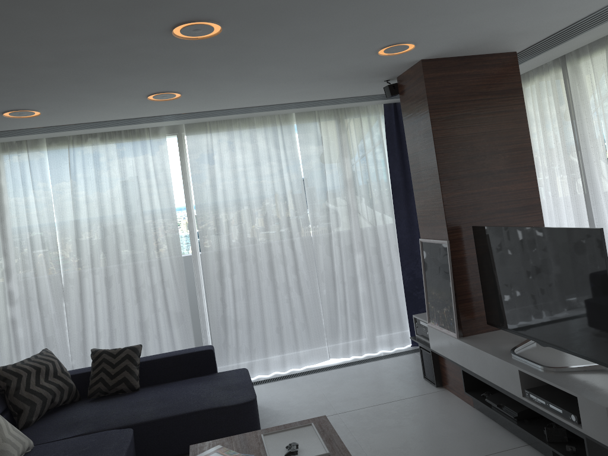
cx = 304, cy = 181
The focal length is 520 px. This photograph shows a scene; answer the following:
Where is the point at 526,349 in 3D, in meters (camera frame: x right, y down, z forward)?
(1.41, 1.07, 3.33)

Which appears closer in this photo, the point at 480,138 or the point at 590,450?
the point at 590,450

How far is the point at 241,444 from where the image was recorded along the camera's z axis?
290 centimetres

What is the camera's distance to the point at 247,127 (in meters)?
5.29

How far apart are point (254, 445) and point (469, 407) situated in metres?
1.73

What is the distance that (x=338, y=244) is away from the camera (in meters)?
5.38

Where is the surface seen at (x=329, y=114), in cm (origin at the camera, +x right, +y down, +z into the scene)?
(27, -69, 550)

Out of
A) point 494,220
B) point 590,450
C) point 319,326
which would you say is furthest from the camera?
point 319,326

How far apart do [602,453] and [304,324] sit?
3046mm

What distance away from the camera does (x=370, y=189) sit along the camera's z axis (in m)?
5.45

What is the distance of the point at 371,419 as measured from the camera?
380cm

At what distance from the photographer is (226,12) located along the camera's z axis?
2480 mm

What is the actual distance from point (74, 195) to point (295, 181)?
6.94 feet

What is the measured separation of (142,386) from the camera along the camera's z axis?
4.35m

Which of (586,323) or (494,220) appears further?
(494,220)

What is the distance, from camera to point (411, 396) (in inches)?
163

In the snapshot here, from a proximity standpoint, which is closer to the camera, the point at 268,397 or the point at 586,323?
the point at 586,323

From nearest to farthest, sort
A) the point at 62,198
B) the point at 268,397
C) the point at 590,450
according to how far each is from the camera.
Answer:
the point at 590,450 < the point at 268,397 < the point at 62,198

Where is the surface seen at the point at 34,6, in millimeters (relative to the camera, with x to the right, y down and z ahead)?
(-1101, -714, 2140)

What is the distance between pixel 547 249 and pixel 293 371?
3.05 metres

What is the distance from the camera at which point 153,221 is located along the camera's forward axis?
5052mm

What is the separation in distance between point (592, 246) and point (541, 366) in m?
0.80

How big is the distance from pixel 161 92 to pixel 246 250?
1986 mm
